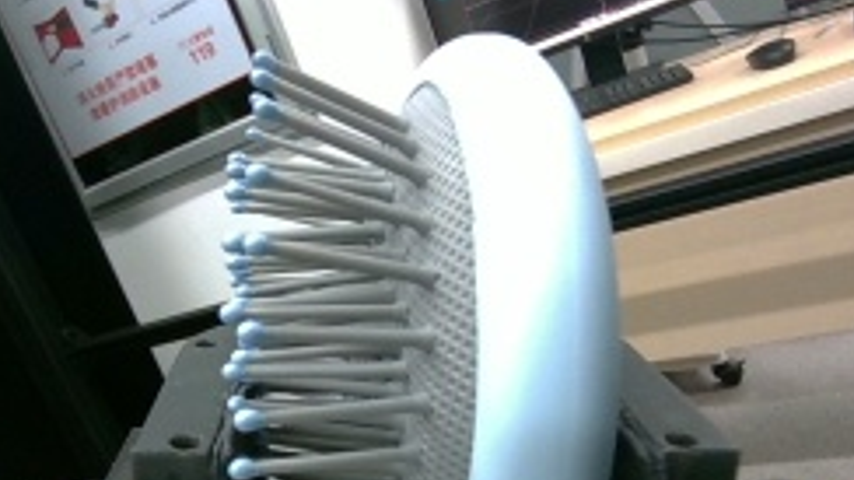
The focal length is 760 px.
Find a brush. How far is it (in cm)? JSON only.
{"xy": [421, 373], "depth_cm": 8.5}
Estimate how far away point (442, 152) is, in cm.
9.0
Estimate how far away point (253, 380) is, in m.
0.09
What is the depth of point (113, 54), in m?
1.49
